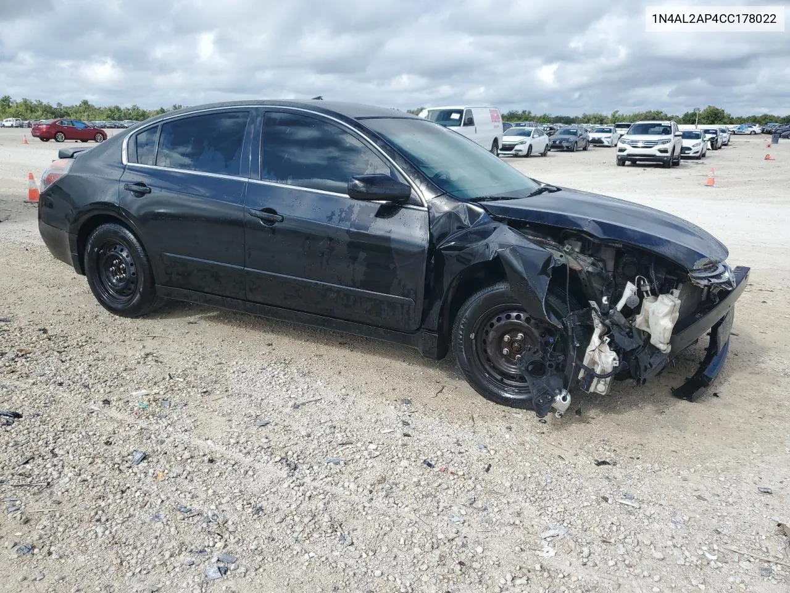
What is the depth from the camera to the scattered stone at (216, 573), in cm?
260.7
